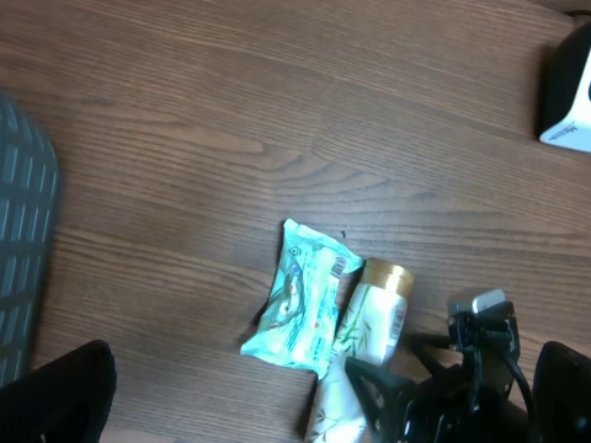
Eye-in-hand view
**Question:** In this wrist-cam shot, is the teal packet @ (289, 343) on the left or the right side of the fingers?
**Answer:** left

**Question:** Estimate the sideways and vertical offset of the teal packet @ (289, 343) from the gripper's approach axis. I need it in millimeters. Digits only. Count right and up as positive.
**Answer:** -25, -176

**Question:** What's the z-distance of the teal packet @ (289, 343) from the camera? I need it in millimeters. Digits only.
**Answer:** 348

